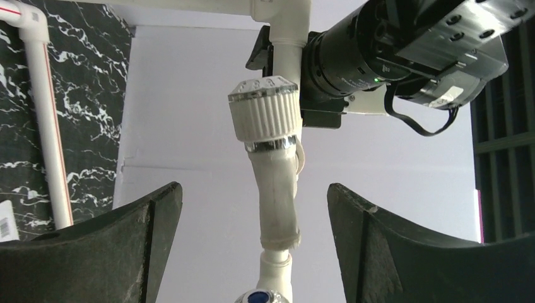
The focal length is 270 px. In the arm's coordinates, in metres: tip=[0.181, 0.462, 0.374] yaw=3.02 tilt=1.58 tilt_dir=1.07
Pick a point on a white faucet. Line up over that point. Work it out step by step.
White faucet: at (272, 183)
Spot straight below the gripper: (253, 186)
Offset right in the image ≈ 0.003 m
Offset up in the image ≈ -0.002 m
Image right, in the arm's axes = (cos(yaw), sin(yaw)) = (cos(3.02), sin(3.02)) = (-0.993, 0.121)
Image up, in the arm's axes = (-sin(yaw), cos(yaw)) = (-0.121, -0.993)
Move = offset right × image right + offset up × image up = 0.003 × (-0.993, 0.121) + (-0.002) × (-0.121, -0.993) = (-0.003, 0.002) m
Goal = tip + move = (0.181, 0.462) + (-0.003, 0.002) = (0.178, 0.464) m
Length of the move = √((-0.003)² + 0.002²) = 0.004 m
Lined up already (within 0.02 m)? 0.004 < 0.02, so yes
